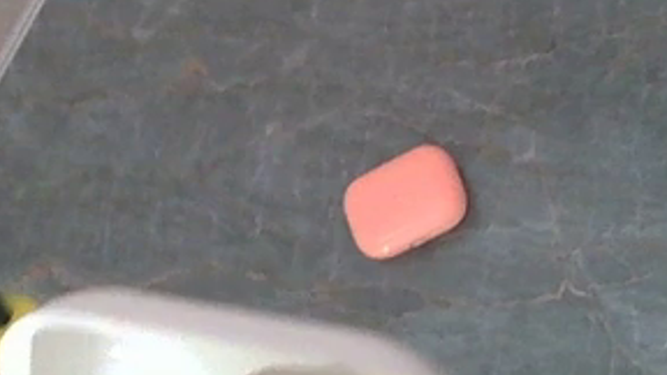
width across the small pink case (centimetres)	6
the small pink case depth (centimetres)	44
